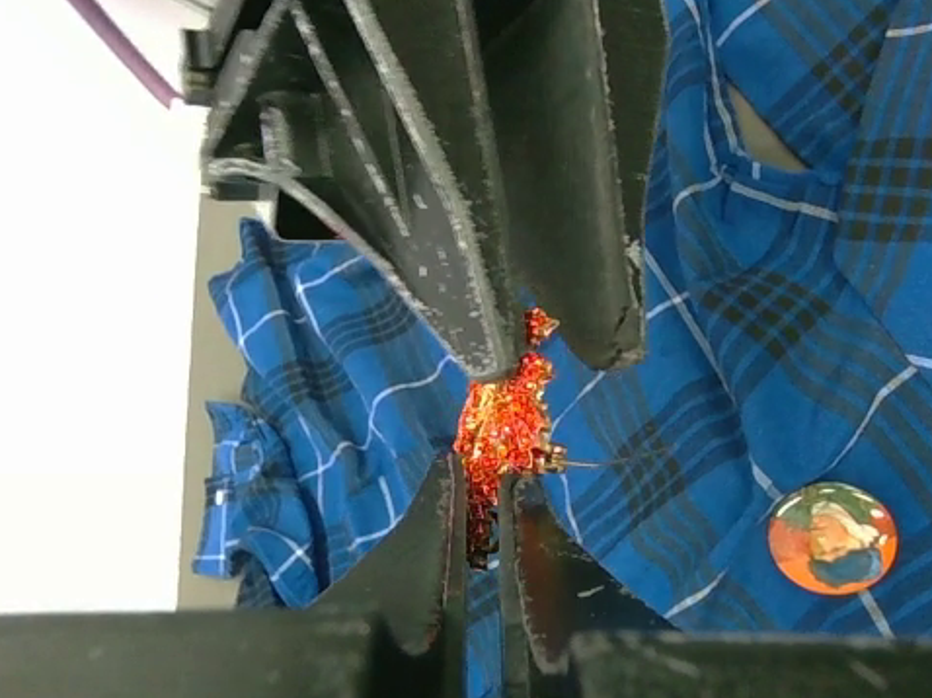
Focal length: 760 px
If the gripper always grabs whichever remaining object is closest to the camera, would it grab the red glittery leaf-shaped brooch earlier than the round orange badge? yes
If you stood in front of the camera, facing it, which way, left or right, would you turn your head to look straight at the round orange badge? left
Is the x-value of the red glittery leaf-shaped brooch larger than that of the round orange badge in the image? no
After exchanging the positions of the round orange badge and the red glittery leaf-shaped brooch, would the camera see the red glittery leaf-shaped brooch as the more distant of the two? yes
Sweeping upward from the bottom border of the picture, would the round orange badge be reached after the red glittery leaf-shaped brooch? no
